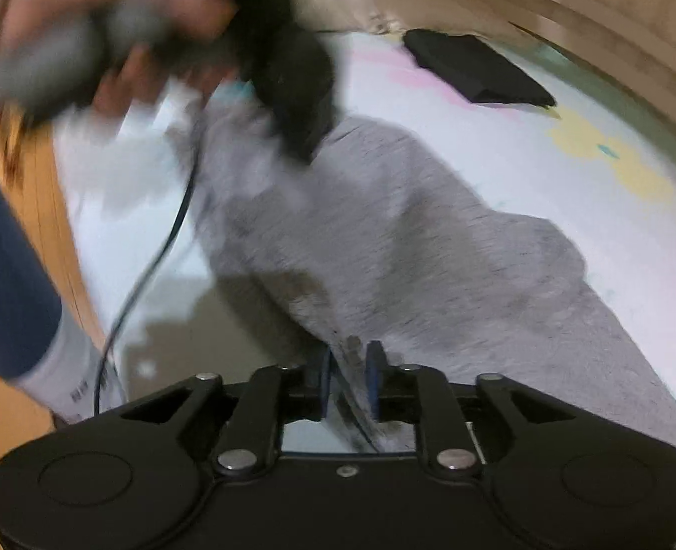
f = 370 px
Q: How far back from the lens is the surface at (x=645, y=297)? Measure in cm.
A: 29.4 cm
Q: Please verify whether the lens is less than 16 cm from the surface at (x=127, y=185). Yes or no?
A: no
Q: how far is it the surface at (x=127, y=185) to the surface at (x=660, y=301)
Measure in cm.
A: 54.0 cm
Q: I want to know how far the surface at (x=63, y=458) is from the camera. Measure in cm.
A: 4.7 cm
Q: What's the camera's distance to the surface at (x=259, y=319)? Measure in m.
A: 0.217 m
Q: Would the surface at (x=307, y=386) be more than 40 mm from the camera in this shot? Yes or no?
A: yes
